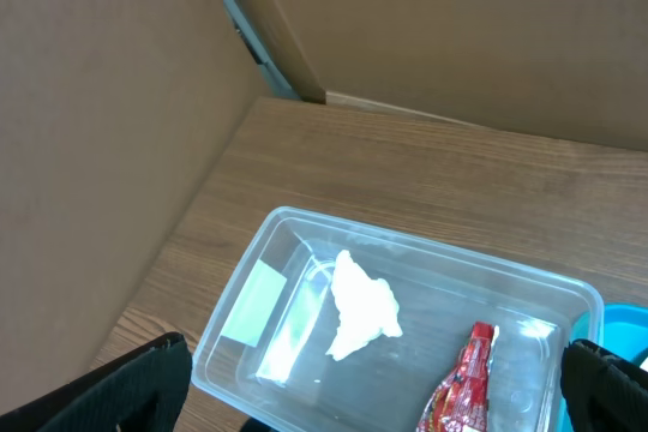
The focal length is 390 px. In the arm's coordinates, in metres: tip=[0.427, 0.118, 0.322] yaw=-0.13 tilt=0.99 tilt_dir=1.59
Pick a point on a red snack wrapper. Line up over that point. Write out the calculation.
Red snack wrapper: pixel (455, 413)
Where the gripper would land: (444, 415)
Error right in the image ≈ 0.009 m
Error up in the image ≈ 0.002 m
Image right, in the arm's axes = (cos(yaw), sin(yaw)) = (cos(-0.13), sin(-0.13)) = (0.992, -0.130)
Image up, in the arm's axes = (-sin(yaw), cos(yaw)) = (0.130, 0.992)
Move = error right × image right + error up × image up = 0.009 × (0.992, -0.130) + 0.002 × (0.130, 0.992) = (0.009, 0.001) m
Target = tip + move = (0.427, 0.118) + (0.009, 0.001) = (0.436, 0.119) m
Length of the move = √(0.009² + 0.001²) = 0.009 m
Lined up already (within 0.02 m)? 0.009 < 0.02, so yes
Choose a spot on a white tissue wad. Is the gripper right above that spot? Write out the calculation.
White tissue wad: pixel (365, 300)
Where the gripper would land: (444, 415)
Error right in the image ≈ -0.071 m
Error up in the image ≈ 0.104 m
Image right, in the arm's axes = (cos(yaw), sin(yaw)) = (cos(-0.13), sin(-0.13)) = (0.992, -0.130)
Image up, in the arm's axes = (-sin(yaw), cos(yaw)) = (0.130, 0.992)
Move = error right × image right + error up × image up = -0.071 × (0.992, -0.130) + 0.104 × (0.130, 0.992) = (-0.057, 0.112) m
Target = tip + move = (0.427, 0.118) + (-0.057, 0.112) = (0.370, 0.230) m
Length of the move = √((-0.057)² + 0.112²) = 0.126 m
Lined up (within 0.02 m)? 0.126 ≥ 0.02, so no
